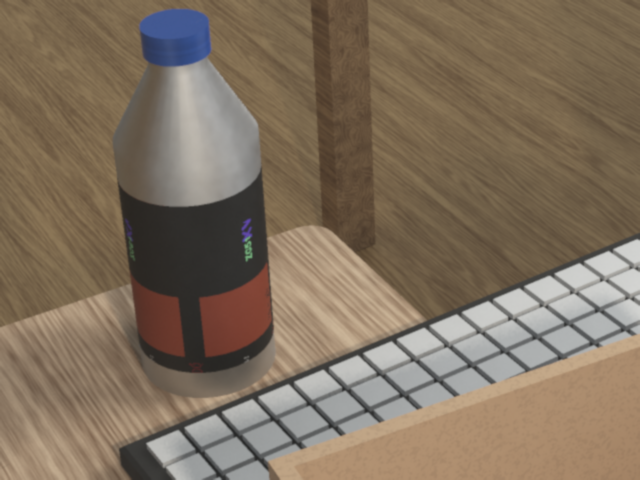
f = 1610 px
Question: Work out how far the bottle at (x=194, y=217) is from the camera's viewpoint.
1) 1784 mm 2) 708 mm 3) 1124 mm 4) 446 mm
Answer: 2

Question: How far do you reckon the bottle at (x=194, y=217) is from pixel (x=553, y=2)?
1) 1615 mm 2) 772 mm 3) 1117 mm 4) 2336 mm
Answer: 4

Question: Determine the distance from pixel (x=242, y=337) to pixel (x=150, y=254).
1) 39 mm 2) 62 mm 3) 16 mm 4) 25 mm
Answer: 2

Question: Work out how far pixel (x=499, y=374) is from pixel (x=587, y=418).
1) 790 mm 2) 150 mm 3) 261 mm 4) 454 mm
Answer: 2

